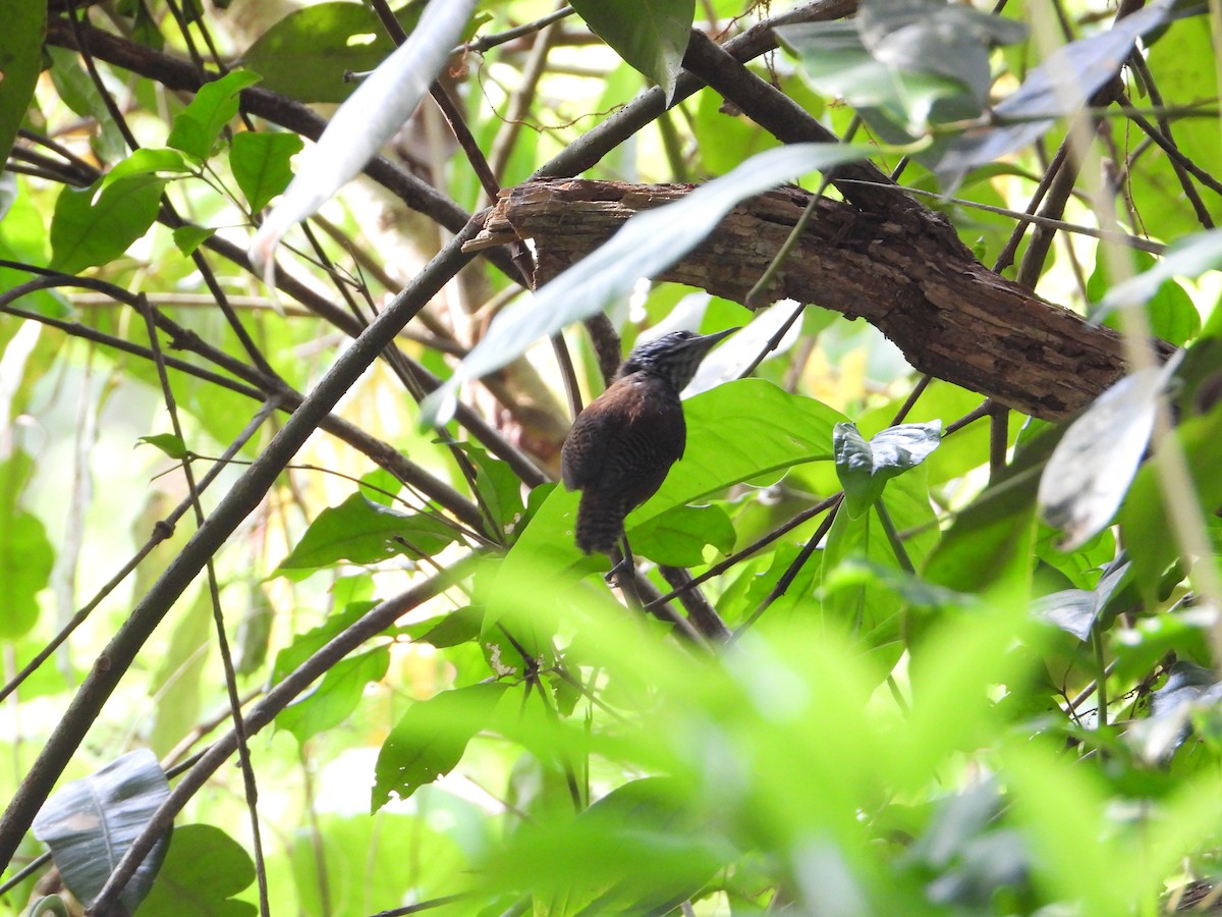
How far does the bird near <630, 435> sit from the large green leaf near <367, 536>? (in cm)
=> 14.9 centimeters
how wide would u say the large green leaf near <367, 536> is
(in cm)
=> 3.6 centimeters
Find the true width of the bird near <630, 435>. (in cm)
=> 5.4 centimeters
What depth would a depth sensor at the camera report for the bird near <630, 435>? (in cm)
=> 78.2 centimeters
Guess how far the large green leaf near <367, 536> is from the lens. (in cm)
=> 81.3 centimeters
